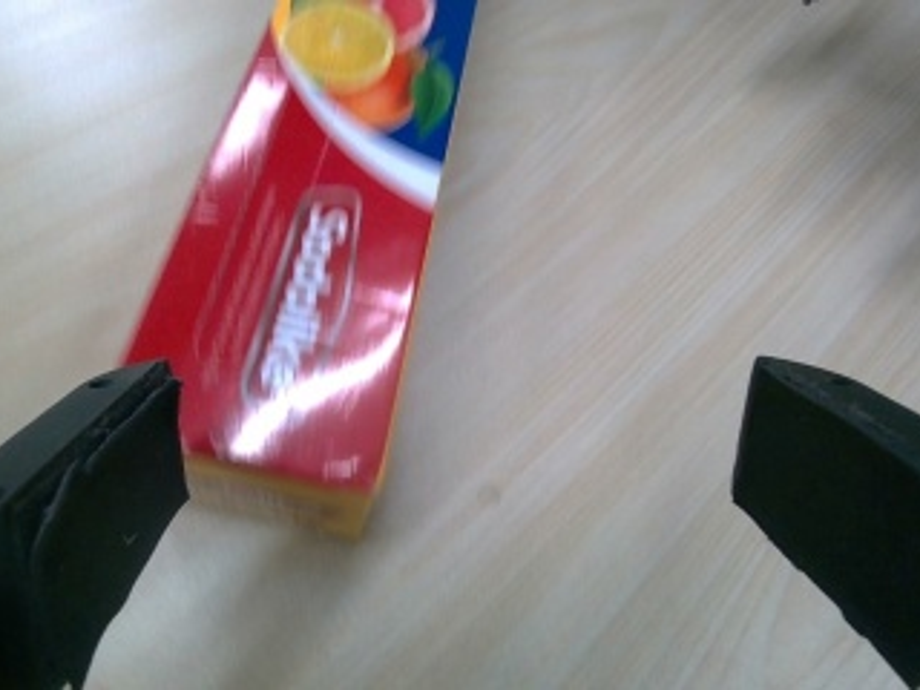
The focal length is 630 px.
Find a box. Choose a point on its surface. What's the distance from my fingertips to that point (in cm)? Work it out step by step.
Where the fingertips would meet: pixel (450, 386), depth ≈ 11.4 cm
Box: pixel (280, 309), depth ≈ 14.6 cm
Ahead = object depth - fingertip depth = 14.6 - 11.4 = 3.2 cm
Right of the fingertips ≈ -3.7 cm
Down from the fingertips ≈ -1.6 cm
Distance = sqrt(ahead^2 + right^2 + down^2) = sqrt(3.2^2 + (-3.7)^2 + (-1.6)^2) = 5.1 cm
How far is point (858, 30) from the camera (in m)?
0.287
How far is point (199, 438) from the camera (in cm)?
13.3
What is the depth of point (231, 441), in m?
0.133
